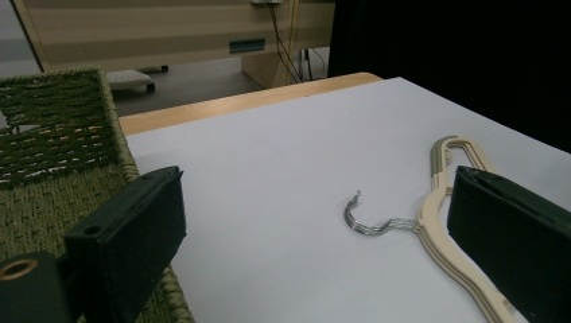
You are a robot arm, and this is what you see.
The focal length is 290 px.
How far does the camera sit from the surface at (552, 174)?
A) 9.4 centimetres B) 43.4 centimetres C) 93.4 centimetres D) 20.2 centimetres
B
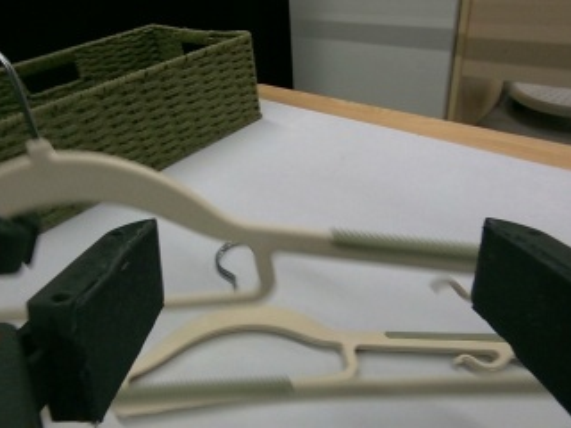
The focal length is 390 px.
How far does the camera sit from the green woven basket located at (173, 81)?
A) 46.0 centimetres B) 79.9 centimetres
A
